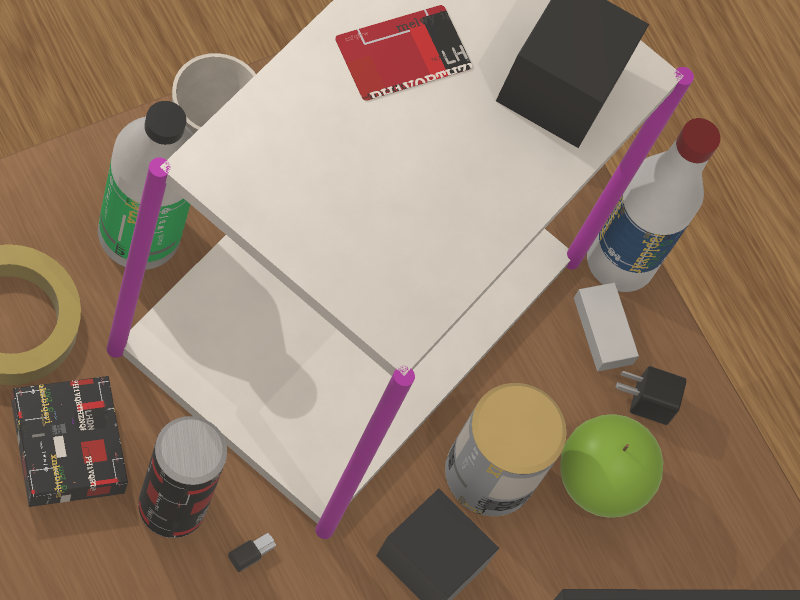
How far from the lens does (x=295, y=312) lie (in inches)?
83.69

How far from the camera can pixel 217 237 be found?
84.82 inches

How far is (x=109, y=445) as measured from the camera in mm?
2037

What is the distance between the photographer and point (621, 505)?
2071 millimetres

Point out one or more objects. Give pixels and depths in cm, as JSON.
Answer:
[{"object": "card", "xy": [403, 52], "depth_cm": 187.1}, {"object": "bottle", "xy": [130, 182], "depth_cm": 200.1}]

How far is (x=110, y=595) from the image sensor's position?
6.627 feet

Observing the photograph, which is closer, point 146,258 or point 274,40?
point 146,258

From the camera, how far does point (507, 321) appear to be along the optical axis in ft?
7.080

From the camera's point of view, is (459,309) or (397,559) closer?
(459,309)

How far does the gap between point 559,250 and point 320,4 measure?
3.122 feet

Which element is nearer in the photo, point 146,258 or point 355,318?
point 355,318

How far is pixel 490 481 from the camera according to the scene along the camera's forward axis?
6.675 feet

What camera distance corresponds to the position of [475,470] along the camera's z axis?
80.19 inches

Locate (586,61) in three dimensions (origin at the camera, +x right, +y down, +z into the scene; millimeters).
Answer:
(128, -163, 1815)

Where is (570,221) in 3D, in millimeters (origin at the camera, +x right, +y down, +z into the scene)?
(143, -66, 2221)

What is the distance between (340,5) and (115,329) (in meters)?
0.338

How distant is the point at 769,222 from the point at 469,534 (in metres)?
1.122

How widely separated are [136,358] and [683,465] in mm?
451
